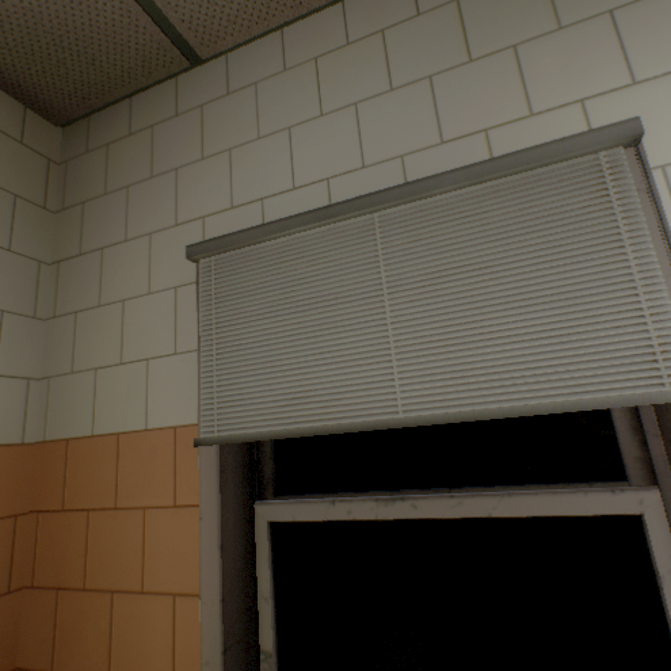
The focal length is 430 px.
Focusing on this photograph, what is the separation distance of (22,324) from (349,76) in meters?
1.57

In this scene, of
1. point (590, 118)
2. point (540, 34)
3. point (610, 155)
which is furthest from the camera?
point (540, 34)

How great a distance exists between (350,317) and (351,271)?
137mm

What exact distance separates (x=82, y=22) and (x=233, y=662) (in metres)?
2.17

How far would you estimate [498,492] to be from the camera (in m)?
1.19

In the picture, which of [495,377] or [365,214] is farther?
[365,214]

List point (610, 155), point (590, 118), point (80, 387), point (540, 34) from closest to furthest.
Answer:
1. point (610, 155)
2. point (590, 118)
3. point (540, 34)
4. point (80, 387)

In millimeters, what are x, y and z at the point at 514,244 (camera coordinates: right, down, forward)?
(452, -232, 1105)

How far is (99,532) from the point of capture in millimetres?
1492

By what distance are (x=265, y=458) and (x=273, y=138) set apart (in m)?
1.14

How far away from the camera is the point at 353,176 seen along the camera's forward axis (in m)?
1.40

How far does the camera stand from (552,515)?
3.70 ft

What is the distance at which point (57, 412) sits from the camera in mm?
1668

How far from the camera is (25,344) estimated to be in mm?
1694

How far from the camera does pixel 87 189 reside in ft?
6.10

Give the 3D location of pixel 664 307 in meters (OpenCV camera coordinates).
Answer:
(0.72, -0.06, 0.97)

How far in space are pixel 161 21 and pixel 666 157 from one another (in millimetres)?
1693

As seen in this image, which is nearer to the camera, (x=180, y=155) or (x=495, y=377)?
(x=495, y=377)

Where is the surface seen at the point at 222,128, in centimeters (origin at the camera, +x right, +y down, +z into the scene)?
(-44, -80, 164)

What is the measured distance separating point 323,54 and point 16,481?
193 cm

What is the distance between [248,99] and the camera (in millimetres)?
1620

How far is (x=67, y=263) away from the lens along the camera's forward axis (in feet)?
5.95

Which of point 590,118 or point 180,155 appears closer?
point 590,118
